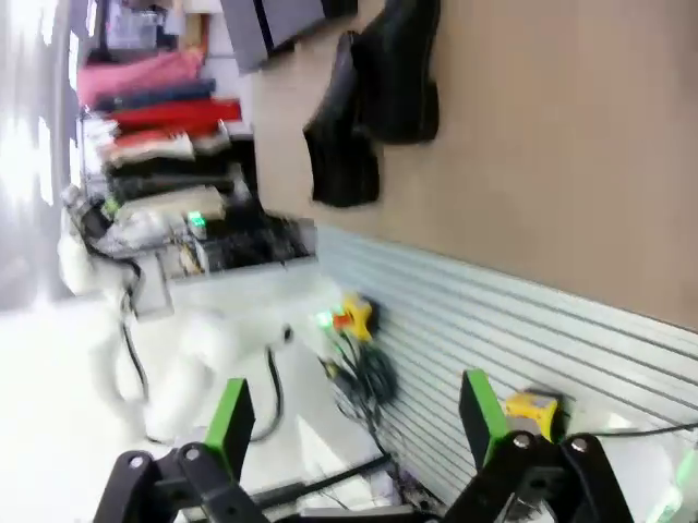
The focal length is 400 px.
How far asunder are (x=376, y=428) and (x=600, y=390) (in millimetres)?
630

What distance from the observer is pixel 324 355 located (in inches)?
40.10

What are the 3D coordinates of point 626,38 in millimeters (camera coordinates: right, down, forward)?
(232, -194, 230)

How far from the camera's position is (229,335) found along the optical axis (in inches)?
33.94

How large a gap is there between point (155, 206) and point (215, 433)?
1949 mm

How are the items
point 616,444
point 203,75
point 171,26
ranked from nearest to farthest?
point 616,444
point 203,75
point 171,26

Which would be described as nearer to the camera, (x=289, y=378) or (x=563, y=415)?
(x=563, y=415)

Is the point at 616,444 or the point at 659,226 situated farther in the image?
the point at 616,444

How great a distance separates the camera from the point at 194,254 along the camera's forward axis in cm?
336.0

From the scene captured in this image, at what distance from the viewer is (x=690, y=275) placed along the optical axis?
0.752ft

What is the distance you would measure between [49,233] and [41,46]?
2451mm

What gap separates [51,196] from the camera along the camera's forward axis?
157.73 inches

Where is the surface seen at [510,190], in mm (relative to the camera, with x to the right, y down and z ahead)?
(169, -83, 384)

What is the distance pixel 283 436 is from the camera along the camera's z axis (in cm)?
146.7

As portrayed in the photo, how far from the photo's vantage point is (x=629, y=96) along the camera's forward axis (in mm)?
246

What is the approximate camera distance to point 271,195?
1.002 m

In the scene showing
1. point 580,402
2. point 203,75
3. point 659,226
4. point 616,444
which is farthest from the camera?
point 203,75

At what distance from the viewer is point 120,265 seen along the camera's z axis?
89.4 cm

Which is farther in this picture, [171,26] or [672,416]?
[171,26]

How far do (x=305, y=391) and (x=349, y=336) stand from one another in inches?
21.98

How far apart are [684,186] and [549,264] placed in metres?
0.160

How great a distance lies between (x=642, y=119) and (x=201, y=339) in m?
0.889

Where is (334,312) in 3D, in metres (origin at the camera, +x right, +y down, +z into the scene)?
(-0.033, 0.096, 0.902)
